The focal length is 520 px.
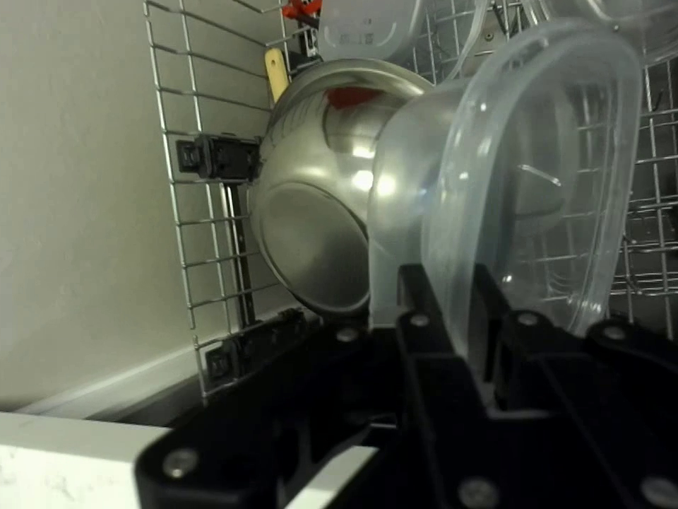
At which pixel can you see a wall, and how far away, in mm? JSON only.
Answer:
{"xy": [40, 177], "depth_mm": 504}

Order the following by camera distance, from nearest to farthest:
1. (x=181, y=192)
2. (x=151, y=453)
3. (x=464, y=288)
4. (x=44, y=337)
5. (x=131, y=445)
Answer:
(x=151, y=453) < (x=464, y=288) < (x=131, y=445) < (x=44, y=337) < (x=181, y=192)

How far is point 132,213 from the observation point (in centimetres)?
58.9

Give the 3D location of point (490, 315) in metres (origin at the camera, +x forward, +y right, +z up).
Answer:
(0.135, 0.040, -0.016)

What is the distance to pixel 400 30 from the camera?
1.510ft

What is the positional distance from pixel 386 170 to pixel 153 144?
48.6 centimetres

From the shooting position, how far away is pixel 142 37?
23.43 inches

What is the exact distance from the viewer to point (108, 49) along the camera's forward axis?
1.842 feet

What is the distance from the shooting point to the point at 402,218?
18.8 centimetres

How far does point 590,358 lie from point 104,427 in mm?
291

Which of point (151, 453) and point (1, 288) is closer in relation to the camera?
point (151, 453)

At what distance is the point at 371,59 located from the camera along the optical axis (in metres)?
0.469

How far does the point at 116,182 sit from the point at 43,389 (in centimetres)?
22.2

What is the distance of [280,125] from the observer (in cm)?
47.5

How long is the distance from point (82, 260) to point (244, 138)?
223 mm

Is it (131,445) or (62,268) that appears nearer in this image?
(131,445)

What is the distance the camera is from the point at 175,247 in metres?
0.631

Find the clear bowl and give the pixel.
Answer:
(534,177)

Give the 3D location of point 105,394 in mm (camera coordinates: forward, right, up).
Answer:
(512, -227, -137)
